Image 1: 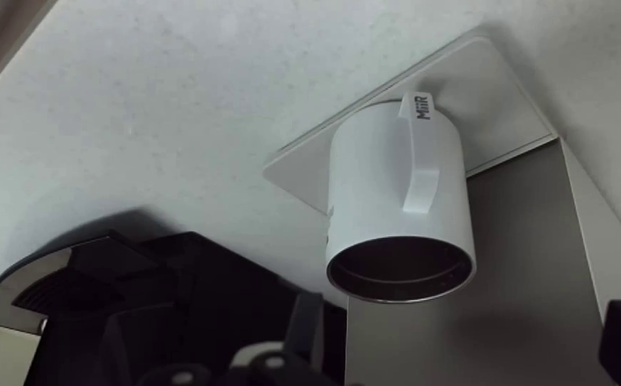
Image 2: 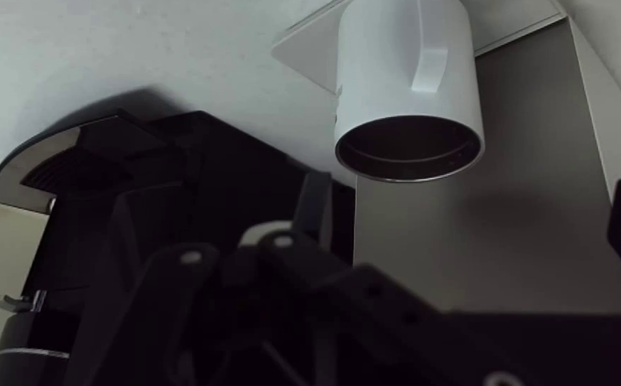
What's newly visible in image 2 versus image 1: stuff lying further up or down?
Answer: Down
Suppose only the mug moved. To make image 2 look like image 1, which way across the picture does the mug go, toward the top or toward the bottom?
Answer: Toward the bottom
